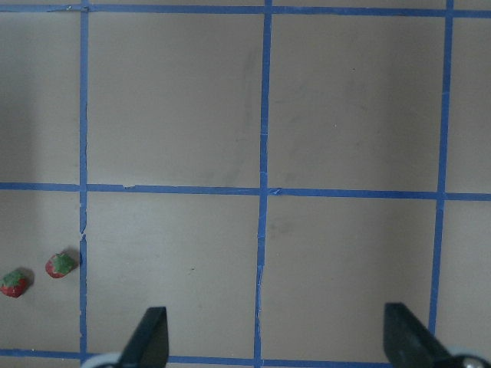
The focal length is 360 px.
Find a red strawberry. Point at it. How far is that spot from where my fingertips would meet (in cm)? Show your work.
Where the fingertips would meet: pixel (273, 313), depth ≈ 16.0 cm
Red strawberry: pixel (14, 283), depth ≈ 46.6 cm
Ahead = object depth - fingertip depth = 46.6 - 16.0 = 30.6 cm
Right of the fingertips ≈ -31.8 cm
Down from the fingertips ≈ 7.1 cm
Distance = sqrt(ahead^2 + right^2 + down^2) = sqrt(30.6^2 + (-31.8)^2 + 7.1^2) = 44.7 cm
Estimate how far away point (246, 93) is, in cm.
46.8
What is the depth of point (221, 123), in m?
0.47
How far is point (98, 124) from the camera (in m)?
0.47
